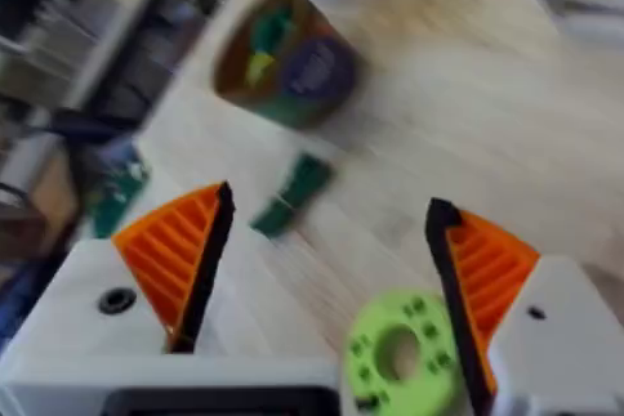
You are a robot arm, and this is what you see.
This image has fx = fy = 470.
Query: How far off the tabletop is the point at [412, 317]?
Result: 1.9 cm
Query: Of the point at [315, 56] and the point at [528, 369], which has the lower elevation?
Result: the point at [315, 56]
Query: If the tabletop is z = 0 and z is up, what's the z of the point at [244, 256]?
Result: 0.0 cm
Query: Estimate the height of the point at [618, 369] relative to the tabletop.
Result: 15.6 cm
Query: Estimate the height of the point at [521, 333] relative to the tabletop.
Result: 16.6 cm
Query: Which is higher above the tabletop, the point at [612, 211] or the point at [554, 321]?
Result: the point at [554, 321]
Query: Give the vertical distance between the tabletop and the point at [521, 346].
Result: 16.9 cm
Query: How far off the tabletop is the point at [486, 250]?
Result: 14.8 cm
